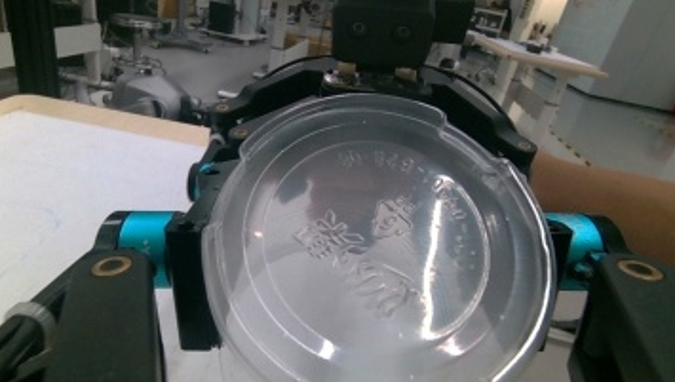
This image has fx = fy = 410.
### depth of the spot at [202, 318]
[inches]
3.1 in

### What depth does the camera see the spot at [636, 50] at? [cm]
391.2 cm

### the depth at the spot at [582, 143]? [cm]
317.4 cm

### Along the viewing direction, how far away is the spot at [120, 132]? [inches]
20.1 in

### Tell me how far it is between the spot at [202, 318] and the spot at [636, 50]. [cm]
489.5 cm

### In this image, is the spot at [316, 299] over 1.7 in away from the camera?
yes

